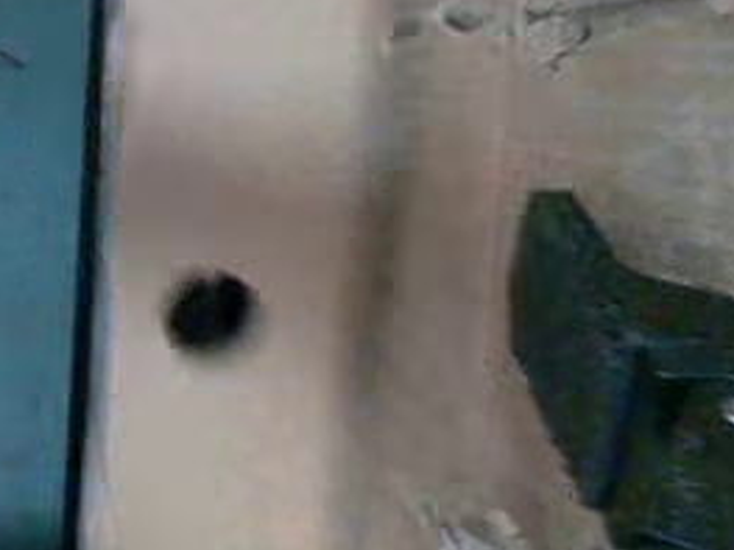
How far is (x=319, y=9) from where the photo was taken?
0.781 ft

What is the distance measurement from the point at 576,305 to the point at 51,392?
0.189 metres

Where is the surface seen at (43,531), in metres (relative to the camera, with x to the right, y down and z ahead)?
(-0.082, 0.065, 0.305)

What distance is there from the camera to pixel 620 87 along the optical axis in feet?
0.562

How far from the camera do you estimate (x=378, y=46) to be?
0.241 meters

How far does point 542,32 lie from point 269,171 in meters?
0.074

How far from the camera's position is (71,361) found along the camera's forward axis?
298mm

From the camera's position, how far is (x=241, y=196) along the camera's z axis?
24.4 cm

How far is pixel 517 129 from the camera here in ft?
0.642

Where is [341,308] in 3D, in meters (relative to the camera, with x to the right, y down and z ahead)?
(-0.006, 0.007, 0.252)

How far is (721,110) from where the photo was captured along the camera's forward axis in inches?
6.03

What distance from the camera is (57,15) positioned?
0.910ft

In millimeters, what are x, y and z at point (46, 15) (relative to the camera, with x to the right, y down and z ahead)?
(-76, -61, 277)

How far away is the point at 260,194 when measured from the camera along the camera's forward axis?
24.5 centimetres
